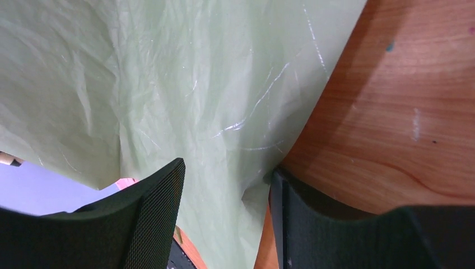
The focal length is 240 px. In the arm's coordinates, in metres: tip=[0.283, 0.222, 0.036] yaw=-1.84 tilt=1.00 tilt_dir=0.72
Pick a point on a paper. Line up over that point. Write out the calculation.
Paper: pixel (203, 55)
Going straight down, the gripper lands at: (241, 159)
Offset right in the image ~ -0.041 m
Offset up in the image ~ 0.061 m
Image right, in the arm's axes = (cos(yaw), sin(yaw)) = (cos(-1.84), sin(-1.84)) = (-0.266, -0.964)
Image up, in the arm's axes = (-sin(yaw), cos(yaw)) = (0.964, -0.266)
Move = offset right * image right + offset up * image up = -0.041 * (-0.266, -0.964) + 0.061 * (0.964, -0.266) = (0.070, 0.023) m
New position = tip + move = (0.283, 0.222) + (0.070, 0.023) = (0.353, 0.245) m
Distance to move = sqrt(0.070**2 + 0.023**2) = 0.074 m
Lined up before moving (within 0.02 m)? 0.074 >= 0.02, so no
